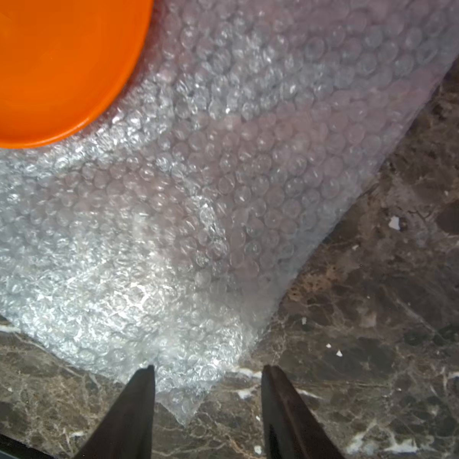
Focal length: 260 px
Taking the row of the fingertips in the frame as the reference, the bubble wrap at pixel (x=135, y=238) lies above it.
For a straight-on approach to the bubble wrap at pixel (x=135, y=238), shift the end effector 1.7 inches to the left and 0.7 inches up.
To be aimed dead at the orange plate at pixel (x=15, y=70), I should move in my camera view up.
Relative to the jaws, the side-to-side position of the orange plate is 4.2 inches to the left.
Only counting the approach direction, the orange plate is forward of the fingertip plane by 4.0 inches.
